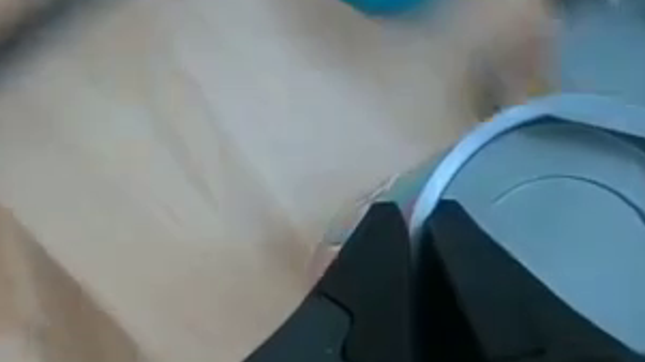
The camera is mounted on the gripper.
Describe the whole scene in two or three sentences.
A black two-fingered gripper reaches in from the bottom, at the rim of a round container with a pale grey-blue top on the right. The surface behind it is light tan and blurry, with a brownish patch at the lower left. A bit of a bright blue object shows at the top edge, and other blurred things are at the upper right.
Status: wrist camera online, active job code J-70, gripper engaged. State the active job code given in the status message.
J-70
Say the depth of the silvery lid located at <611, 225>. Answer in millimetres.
120
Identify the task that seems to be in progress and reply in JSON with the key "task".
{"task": "gripping or handling a round container by its rim"}
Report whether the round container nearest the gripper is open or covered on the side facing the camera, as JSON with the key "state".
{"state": "covered"}
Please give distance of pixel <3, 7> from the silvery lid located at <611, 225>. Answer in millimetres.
347
